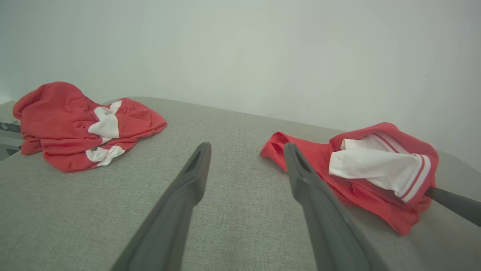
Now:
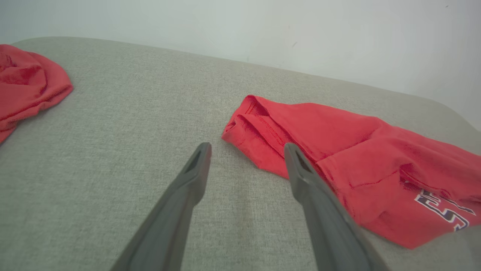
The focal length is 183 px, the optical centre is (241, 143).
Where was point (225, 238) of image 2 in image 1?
[265, 208]
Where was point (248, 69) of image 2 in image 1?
[273, 120]
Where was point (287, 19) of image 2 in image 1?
[300, 89]
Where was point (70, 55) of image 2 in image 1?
[159, 107]
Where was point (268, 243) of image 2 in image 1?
[293, 214]
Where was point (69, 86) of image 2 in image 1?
[165, 123]
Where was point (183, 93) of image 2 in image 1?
[232, 131]
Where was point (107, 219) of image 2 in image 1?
hidden
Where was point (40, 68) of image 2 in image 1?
[148, 112]
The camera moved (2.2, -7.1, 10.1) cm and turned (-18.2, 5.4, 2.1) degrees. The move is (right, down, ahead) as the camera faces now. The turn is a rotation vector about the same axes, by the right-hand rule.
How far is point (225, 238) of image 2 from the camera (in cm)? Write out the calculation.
Match in image 1: (265, 208)
Lens distortion: small
Corrected for the turn = (265, 208) rotated by (18.2, -5.4, -2.1) degrees = (248, 147)
Shift in y = 147 - 238 = -91 px
Pixels from centre = 147 - 143 = 4 px
Depth = (focal length × move down - pixels from centre × move ahead) / shift = (183 × (-7.1) - 4 × 10.1) / (-91) = (-1299.3 - 40.4) / (-91) = -1339.7 / (-91) = 14.7 cm
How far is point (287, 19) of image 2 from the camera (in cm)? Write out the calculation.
Match in image 1: (300, 89)
Lens distortion: small
Corrected for the turn = (300, 89) rotated by (18.2, -5.4, -2.1) degrees = (286, 17)
Shift in y = 17 - 19 = -2 px, too small to triangulate
Estimated depth ≈ 47.0 cm
